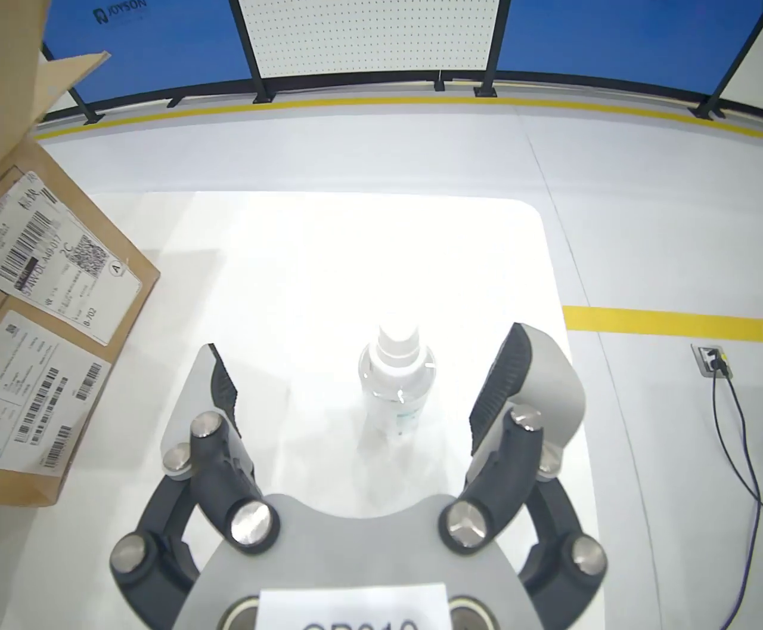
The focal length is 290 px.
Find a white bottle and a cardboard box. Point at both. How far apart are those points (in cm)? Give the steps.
White bottle: at (396, 368), depth ≈ 12.1 cm
Cardboard box: at (75, 285), depth ≈ 22.3 cm
Gap across the image ≈ 25.4 cm
Depth gap = 22.3 − 12.1 = 10.2 cm
Straight-line distance = √(gap across the image² + depth gap²) = √(25.4² + 10.2²) = 27.4 cm
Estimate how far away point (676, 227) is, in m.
1.118
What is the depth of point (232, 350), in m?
0.260
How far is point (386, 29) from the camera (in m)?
1.570
